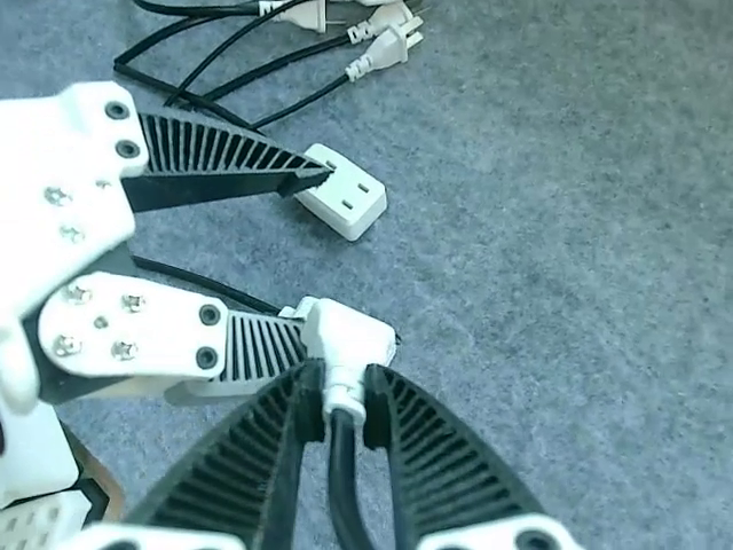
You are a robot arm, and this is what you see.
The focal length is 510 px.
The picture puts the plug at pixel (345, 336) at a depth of 13.1 cm.
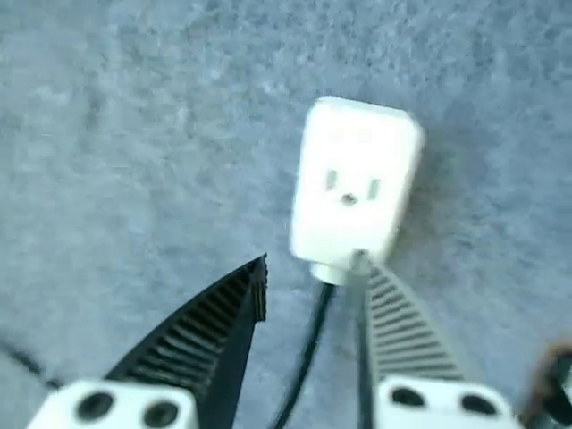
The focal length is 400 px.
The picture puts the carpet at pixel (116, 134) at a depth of 14.5 cm.
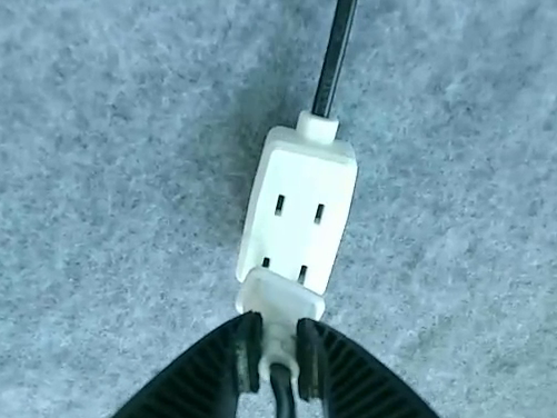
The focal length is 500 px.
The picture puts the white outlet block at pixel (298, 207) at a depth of 14.5 cm.
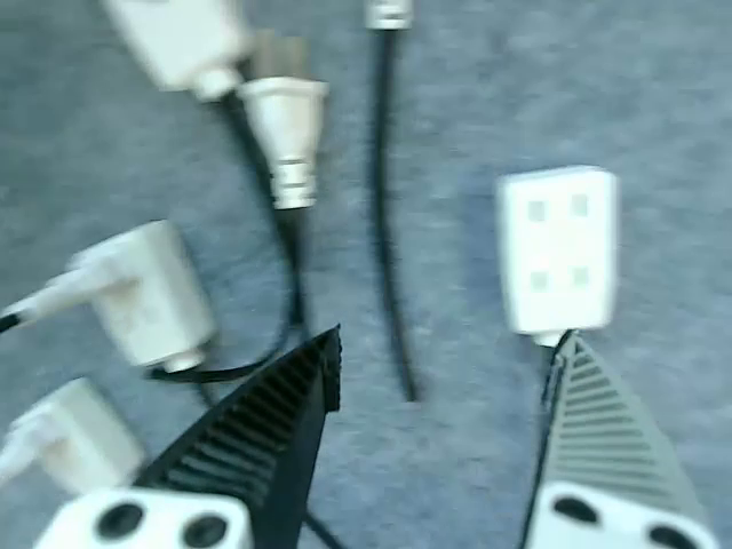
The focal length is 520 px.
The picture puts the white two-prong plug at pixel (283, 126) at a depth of 16.9 cm.
